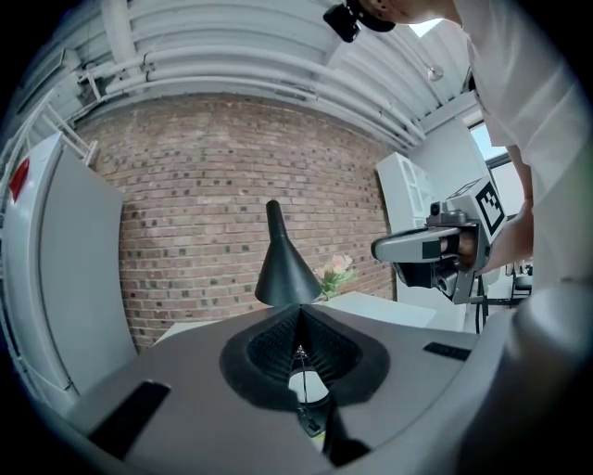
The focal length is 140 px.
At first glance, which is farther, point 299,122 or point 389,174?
point 389,174

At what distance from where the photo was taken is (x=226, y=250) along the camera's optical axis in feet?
2.467

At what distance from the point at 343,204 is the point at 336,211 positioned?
111 mm

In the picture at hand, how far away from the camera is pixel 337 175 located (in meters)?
1.170

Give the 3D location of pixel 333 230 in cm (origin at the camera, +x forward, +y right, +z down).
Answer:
(106.2, 27.6, -4.5)

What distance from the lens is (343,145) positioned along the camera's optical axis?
50.51 inches

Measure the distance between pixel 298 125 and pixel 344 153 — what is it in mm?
520

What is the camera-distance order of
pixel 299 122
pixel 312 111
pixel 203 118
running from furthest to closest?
pixel 312 111
pixel 299 122
pixel 203 118

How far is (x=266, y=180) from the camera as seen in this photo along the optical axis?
0.903 metres

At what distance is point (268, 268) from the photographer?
0.909 feet

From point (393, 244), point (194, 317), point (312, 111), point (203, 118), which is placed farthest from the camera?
point (312, 111)

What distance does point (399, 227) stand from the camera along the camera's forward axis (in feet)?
3.871

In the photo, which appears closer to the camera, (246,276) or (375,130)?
(246,276)

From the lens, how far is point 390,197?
1.240m

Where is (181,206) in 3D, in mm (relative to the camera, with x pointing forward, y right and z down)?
(676, -679, -175)

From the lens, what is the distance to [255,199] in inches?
33.70

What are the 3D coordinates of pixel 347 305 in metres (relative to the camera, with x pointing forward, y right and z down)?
(0.785, 0.311, 0.426)

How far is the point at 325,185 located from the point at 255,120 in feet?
2.629

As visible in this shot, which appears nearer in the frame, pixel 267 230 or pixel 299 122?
pixel 267 230

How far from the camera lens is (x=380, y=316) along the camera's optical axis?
1.881 ft

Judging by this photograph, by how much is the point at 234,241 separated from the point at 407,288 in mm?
1536

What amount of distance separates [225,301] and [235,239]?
35.9cm

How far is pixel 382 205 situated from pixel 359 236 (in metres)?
0.542
